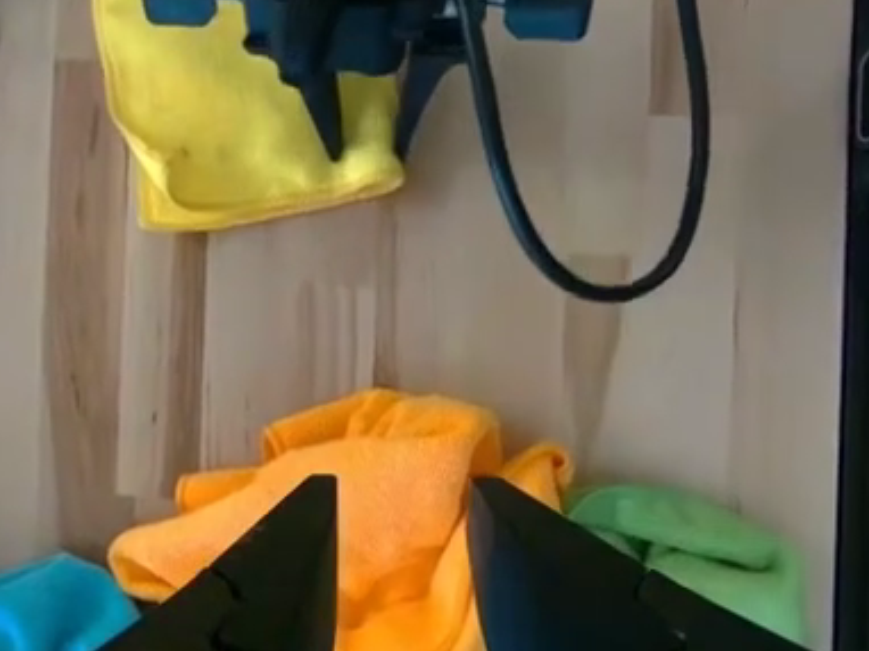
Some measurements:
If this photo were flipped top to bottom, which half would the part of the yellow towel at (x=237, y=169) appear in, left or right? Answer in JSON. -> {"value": "left"}
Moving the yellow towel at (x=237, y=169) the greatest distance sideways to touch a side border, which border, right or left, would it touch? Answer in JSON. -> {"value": "right"}
